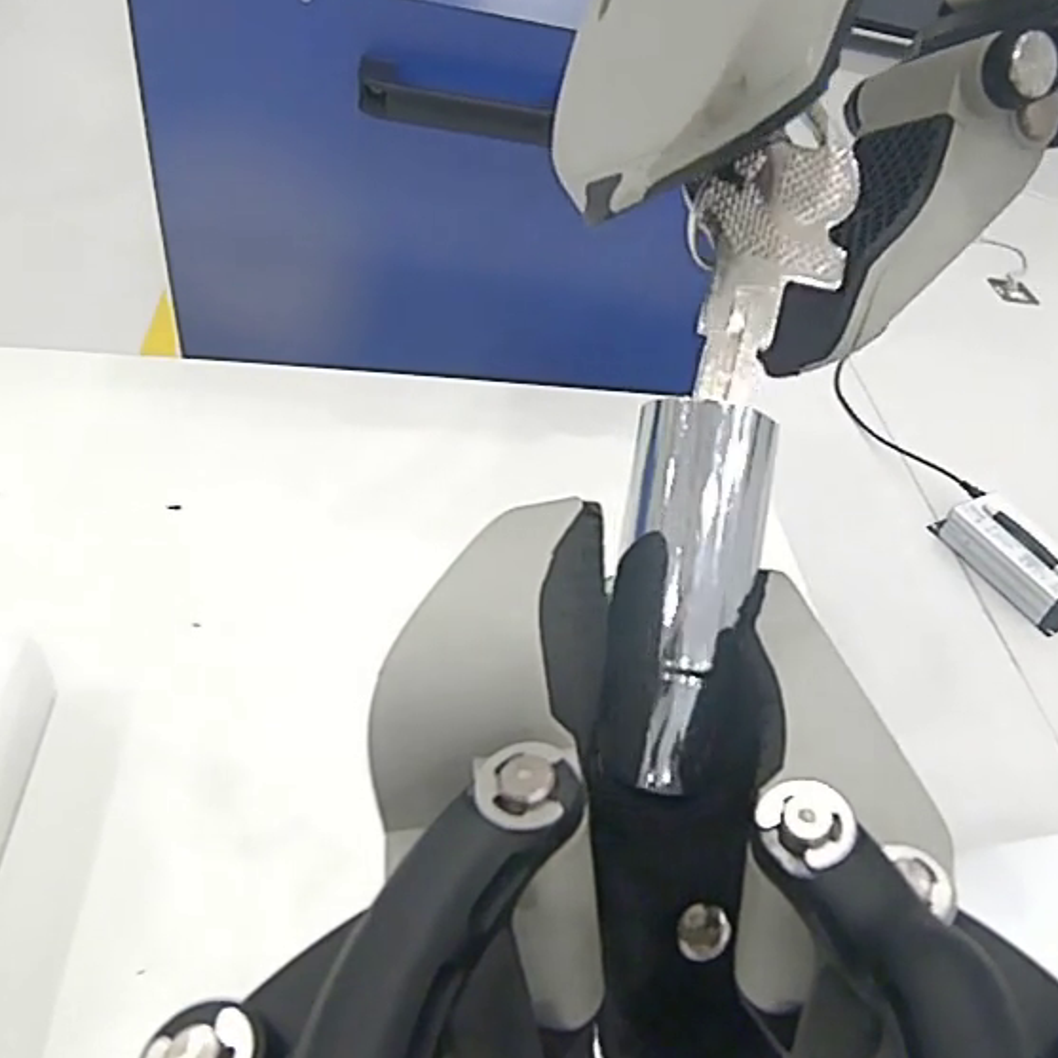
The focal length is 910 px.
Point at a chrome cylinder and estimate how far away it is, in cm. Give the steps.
Location: (696, 568)
Opposite edges: (663, 790), (711, 400)
Span in the image = sqrt((711 - 663)^2 + (790 - 400)^2) = 393 px
Real span: about 4.9 cm
Depth = focal length * real span / span in the image = 910 * 4.9 / 393 = 11.3 cm
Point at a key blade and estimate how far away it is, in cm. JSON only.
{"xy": [732, 344], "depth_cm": 11.8}
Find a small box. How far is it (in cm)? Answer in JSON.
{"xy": [1028, 561], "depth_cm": 155.6}
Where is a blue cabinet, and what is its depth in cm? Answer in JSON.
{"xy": [399, 120], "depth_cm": 55.4}
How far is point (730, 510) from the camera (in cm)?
11.5
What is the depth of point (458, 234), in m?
0.628
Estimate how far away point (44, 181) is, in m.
1.797
